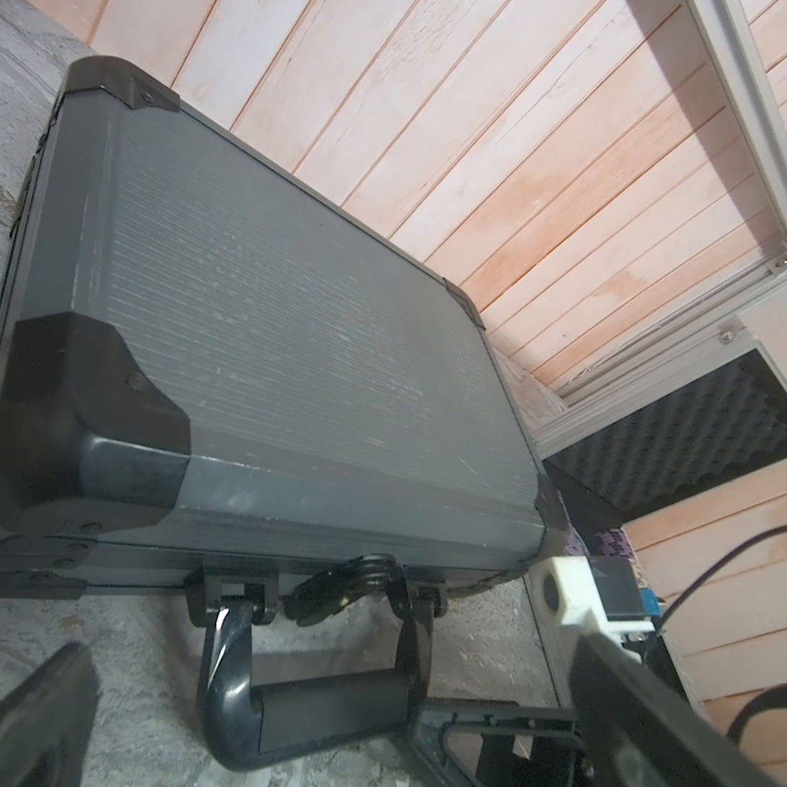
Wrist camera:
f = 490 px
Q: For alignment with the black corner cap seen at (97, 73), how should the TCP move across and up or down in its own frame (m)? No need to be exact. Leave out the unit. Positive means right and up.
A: [-0.10, 0.10]
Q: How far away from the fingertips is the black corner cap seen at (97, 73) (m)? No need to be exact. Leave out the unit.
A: 0.23
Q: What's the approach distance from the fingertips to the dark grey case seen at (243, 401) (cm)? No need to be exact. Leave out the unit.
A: 9
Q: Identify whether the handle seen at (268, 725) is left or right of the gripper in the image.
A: left
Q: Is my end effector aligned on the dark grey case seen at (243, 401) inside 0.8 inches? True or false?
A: False
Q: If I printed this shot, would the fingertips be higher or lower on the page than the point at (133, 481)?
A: Lower
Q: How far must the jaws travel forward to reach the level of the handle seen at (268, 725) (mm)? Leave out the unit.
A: 53
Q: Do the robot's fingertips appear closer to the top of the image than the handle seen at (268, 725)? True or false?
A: True
